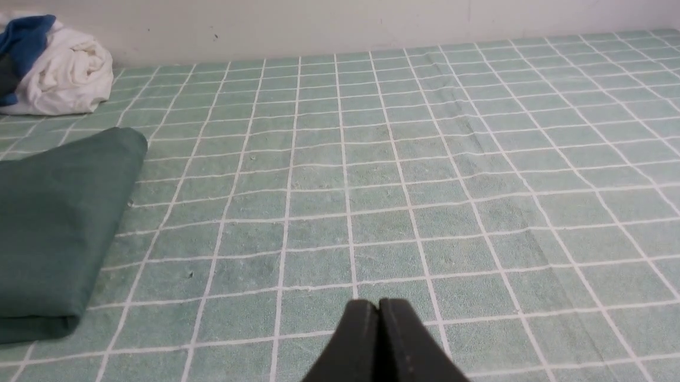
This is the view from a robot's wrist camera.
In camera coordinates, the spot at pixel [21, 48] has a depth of 66.6 cm.
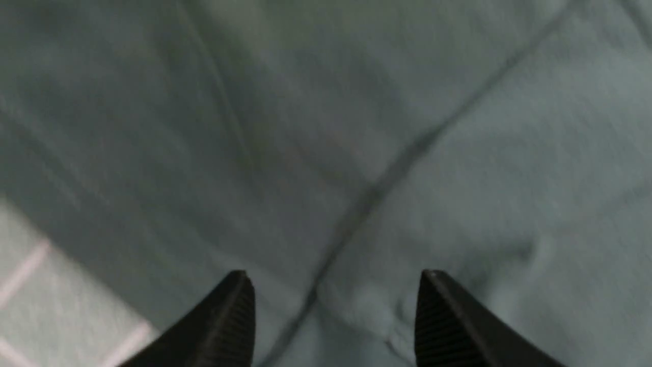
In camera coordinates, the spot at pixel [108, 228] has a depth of 13.8 cm.
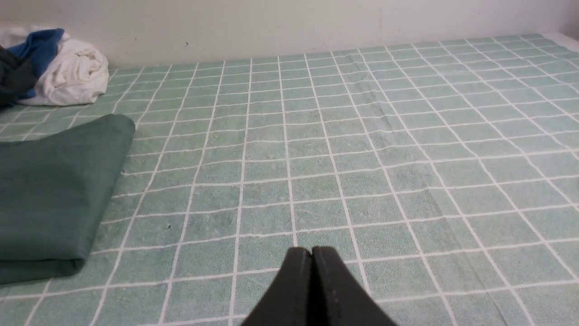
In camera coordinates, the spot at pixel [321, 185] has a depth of 40.9 cm.
